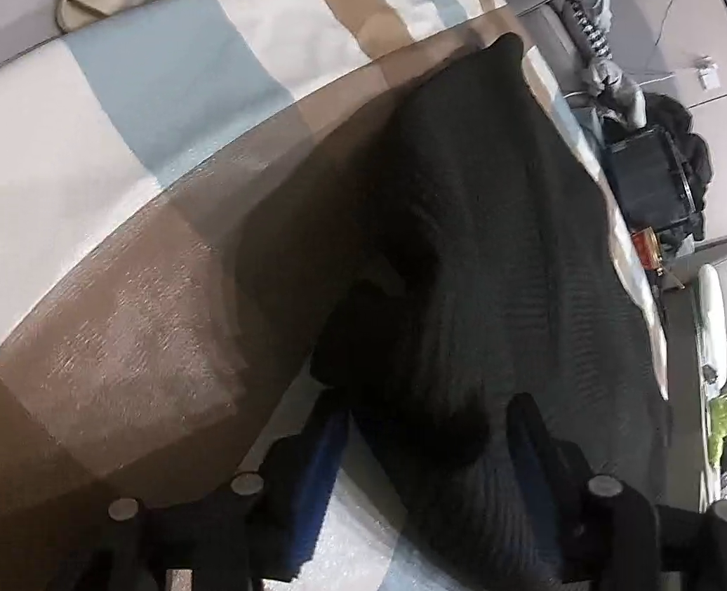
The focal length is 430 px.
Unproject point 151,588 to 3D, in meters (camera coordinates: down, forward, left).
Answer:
(0.050, 0.057, 0.039)

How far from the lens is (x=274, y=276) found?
0.487 ft

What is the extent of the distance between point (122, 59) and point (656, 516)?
7.55 inches

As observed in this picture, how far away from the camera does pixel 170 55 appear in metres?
0.13

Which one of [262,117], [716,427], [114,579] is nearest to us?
[114,579]

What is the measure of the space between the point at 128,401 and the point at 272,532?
0.06 metres

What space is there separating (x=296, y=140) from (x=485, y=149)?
0.12 meters

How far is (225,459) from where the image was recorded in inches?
4.66

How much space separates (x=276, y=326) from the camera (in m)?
0.14

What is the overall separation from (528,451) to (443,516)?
0.06 m

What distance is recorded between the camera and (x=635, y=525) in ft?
0.19

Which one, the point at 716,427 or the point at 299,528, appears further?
the point at 716,427

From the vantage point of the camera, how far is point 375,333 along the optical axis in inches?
5.39

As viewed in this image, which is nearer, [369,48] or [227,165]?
[227,165]

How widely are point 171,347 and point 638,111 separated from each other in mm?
1921

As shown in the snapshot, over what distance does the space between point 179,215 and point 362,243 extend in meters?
0.08

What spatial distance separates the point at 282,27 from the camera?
17.8 cm

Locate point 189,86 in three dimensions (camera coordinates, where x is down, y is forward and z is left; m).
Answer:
(-0.075, 0.137, 0.066)

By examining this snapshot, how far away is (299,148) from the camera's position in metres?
0.17

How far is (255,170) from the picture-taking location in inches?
5.99

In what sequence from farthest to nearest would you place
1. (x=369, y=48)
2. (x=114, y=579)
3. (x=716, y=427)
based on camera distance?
(x=716, y=427), (x=369, y=48), (x=114, y=579)

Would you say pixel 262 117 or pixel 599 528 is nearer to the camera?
pixel 599 528

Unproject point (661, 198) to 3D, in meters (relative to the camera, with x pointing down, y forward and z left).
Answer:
(-0.292, 1.049, -0.871)
